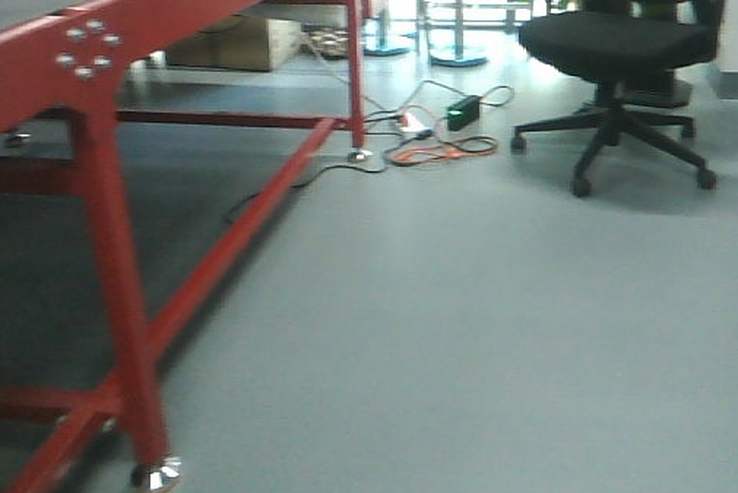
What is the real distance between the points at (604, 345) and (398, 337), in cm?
44.9
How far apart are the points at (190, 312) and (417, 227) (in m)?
0.750
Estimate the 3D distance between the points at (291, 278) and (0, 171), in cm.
83.9
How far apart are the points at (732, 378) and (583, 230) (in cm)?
63.3
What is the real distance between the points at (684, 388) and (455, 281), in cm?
60.8
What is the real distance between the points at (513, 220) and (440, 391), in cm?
77.7
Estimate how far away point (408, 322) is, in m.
1.644
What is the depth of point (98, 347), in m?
1.572
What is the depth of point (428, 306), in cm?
170.5
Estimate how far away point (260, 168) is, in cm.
245.6
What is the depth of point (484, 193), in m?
2.314
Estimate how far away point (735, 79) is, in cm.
281.6
